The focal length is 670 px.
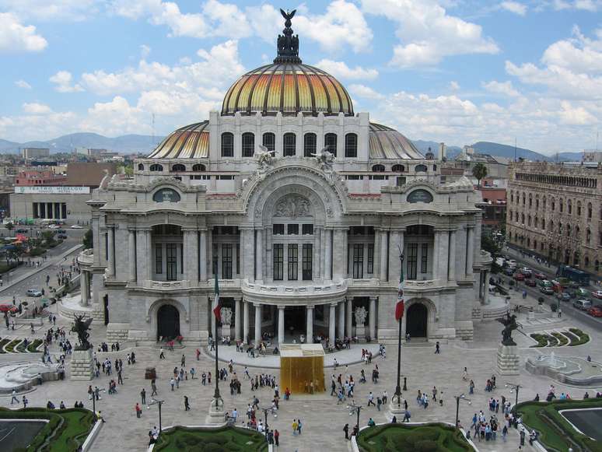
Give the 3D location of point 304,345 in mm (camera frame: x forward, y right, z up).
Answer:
(59250, 312, -10602)

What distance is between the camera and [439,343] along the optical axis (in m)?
67.9

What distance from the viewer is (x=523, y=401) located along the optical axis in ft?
178

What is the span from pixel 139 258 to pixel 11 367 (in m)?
16.1

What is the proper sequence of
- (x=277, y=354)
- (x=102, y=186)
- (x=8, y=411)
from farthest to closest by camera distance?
(x=102, y=186)
(x=277, y=354)
(x=8, y=411)

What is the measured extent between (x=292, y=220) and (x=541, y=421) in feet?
105

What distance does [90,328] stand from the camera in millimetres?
75500

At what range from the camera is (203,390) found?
5631 centimetres

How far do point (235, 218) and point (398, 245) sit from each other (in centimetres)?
1735

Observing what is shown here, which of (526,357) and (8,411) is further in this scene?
(526,357)

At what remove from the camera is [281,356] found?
55719mm

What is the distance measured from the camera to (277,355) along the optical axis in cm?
6506

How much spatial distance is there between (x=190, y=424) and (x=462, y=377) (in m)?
25.0

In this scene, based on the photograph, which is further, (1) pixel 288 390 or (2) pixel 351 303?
(2) pixel 351 303

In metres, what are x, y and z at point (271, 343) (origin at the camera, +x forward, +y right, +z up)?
(68.56, -3.01, -12.11)

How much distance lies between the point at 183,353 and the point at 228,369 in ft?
22.8

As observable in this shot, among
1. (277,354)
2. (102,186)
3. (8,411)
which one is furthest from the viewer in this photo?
(102,186)

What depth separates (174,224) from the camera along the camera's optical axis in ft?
226

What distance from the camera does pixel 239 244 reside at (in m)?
70.1

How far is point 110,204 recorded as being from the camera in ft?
229

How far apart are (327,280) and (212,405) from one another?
78.7ft

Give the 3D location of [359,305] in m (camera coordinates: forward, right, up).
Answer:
(71.75, 6.34, -8.56)

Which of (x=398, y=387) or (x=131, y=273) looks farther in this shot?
(x=131, y=273)
